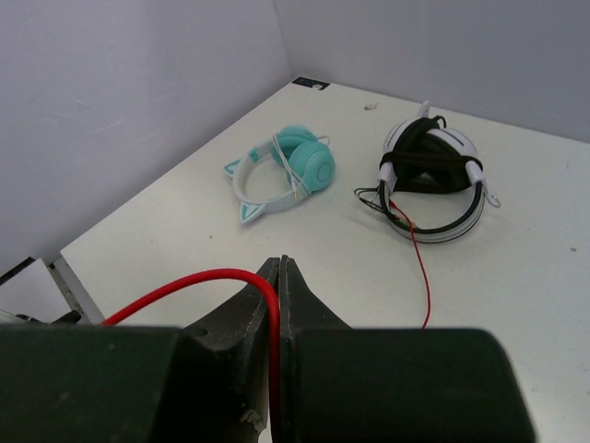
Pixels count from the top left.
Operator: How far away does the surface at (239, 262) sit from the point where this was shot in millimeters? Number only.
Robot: 571
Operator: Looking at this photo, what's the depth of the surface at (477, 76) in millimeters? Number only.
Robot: 622
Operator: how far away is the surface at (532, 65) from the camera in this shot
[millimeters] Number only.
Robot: 551
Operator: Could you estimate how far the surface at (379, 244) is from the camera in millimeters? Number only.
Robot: 531
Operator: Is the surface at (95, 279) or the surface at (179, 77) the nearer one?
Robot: surface at (95, 279)
